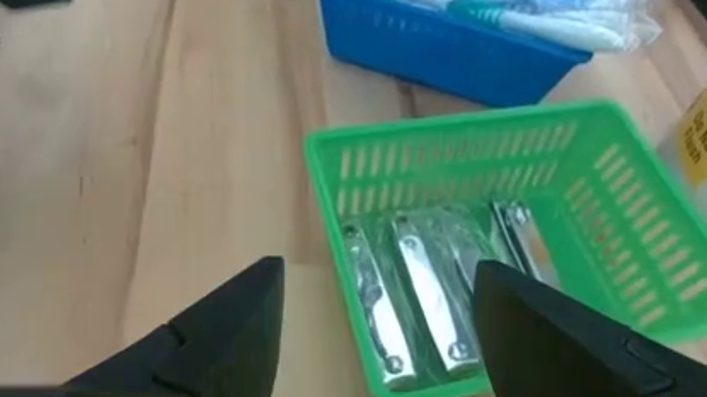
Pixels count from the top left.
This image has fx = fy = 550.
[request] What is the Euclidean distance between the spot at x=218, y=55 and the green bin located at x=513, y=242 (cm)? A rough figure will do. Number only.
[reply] 20
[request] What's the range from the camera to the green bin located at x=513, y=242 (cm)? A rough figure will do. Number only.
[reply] 26
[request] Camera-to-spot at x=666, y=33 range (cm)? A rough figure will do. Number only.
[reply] 40
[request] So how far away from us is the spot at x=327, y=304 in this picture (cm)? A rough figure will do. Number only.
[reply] 24
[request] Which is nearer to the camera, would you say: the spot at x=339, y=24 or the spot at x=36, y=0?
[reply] spot at x=36, y=0
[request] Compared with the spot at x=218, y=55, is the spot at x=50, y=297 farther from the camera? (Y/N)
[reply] N
